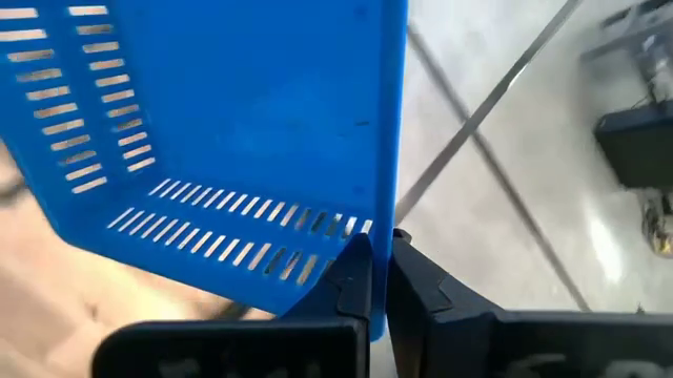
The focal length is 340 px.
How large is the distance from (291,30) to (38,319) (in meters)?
0.359

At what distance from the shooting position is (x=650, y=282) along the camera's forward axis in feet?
7.440

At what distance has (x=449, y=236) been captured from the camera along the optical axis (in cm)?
181.4

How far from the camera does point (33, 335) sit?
0.309 metres

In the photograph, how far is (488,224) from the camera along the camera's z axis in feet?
6.424

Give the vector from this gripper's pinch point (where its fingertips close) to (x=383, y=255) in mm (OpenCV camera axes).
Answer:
(0, -1, -20)

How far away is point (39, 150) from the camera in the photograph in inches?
6.29

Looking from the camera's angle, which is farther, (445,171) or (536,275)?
(536,275)

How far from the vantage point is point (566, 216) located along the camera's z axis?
81.30 inches

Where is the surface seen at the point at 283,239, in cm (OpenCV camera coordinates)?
(-2.9, 2.5, 16.8)

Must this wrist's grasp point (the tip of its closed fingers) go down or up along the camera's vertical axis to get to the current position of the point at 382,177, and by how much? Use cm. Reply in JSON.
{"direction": "up", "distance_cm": 2.2}

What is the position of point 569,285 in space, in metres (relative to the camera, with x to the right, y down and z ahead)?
(1.408, 0.589, 2.088)

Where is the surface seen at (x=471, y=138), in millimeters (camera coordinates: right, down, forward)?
(746, -299, 1954)

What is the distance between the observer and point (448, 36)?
181.8 centimetres

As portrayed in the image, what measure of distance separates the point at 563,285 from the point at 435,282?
246.7 cm

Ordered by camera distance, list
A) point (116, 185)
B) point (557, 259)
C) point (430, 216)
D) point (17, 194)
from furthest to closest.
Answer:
point (557, 259)
point (430, 216)
point (17, 194)
point (116, 185)

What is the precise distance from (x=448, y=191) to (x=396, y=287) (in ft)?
6.069

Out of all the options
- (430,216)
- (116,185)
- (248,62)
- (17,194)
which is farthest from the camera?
(430,216)

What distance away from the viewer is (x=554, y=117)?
2.071 m

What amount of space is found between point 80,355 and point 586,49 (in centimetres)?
277.7

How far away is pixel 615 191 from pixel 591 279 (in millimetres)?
613

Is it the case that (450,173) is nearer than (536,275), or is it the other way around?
(450,173)

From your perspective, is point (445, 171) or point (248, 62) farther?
point (445, 171)

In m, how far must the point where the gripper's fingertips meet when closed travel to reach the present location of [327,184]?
0.075

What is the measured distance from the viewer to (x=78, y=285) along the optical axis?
32.9 centimetres

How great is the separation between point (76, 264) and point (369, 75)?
349 mm

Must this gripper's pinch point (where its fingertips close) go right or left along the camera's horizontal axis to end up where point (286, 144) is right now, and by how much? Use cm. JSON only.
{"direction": "left", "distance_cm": 3.9}
